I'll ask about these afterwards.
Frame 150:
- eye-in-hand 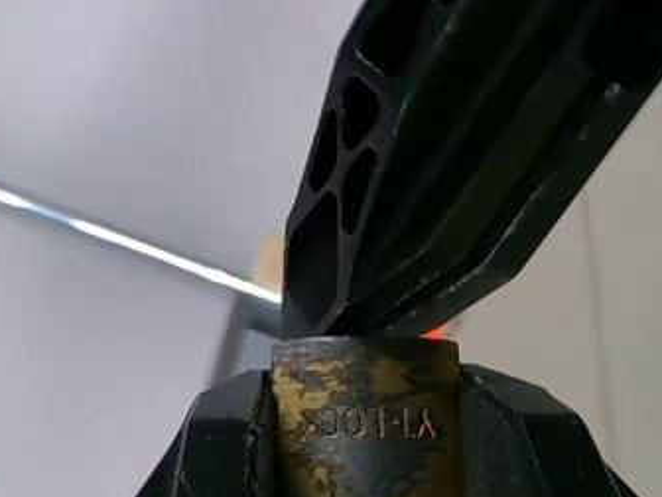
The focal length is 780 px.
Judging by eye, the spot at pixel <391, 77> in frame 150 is 8.8 centimeters from the camera.
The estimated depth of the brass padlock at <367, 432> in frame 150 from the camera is 9.0 centimeters.
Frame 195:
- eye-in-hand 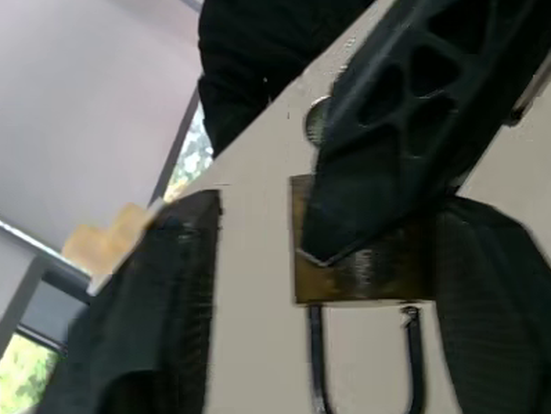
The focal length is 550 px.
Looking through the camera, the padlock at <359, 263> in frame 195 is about 9.4 centimeters away.
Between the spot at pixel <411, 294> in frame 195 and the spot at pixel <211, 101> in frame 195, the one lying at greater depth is the spot at pixel <211, 101> in frame 195.
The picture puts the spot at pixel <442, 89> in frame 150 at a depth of 8.3 centimeters.
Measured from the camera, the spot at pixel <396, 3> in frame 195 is 9.9 centimeters away.
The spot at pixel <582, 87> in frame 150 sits 7.9 centimeters from the camera.
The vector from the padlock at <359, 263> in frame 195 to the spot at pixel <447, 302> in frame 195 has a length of 1.6 centimeters.
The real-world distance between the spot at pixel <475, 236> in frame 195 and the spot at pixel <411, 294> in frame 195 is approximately 1.9 centimeters.
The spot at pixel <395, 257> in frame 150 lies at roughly 9.5 centimeters from the camera.
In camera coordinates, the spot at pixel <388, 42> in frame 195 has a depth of 9.0 centimeters.
